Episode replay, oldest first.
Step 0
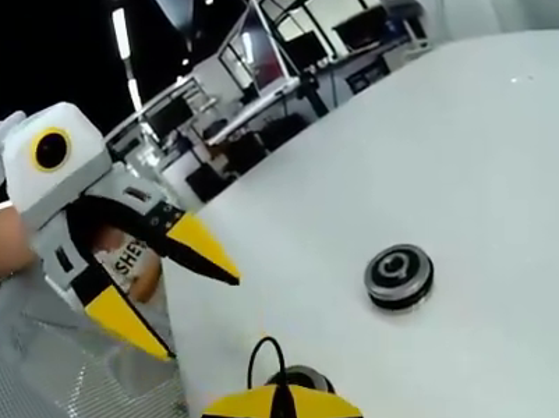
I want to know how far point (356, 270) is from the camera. 20.4cm
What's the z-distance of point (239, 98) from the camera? 433.5cm
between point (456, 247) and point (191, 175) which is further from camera point (191, 175)
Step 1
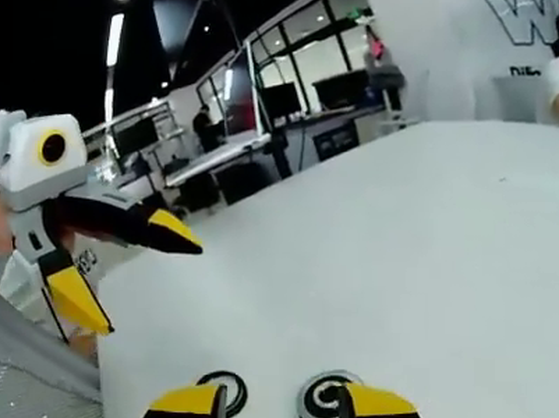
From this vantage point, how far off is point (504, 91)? 122.8cm
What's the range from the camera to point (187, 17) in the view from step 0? 64.1cm
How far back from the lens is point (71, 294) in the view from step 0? 12.9cm
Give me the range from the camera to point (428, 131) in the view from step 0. 31.5cm
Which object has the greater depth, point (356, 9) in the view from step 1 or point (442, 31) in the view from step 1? point (356, 9) in the view from step 1
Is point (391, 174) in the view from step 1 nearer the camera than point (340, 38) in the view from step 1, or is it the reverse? point (391, 174) in the view from step 1
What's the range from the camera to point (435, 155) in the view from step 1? 52.7cm
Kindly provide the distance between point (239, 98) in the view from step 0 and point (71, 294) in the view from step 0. 459.4cm
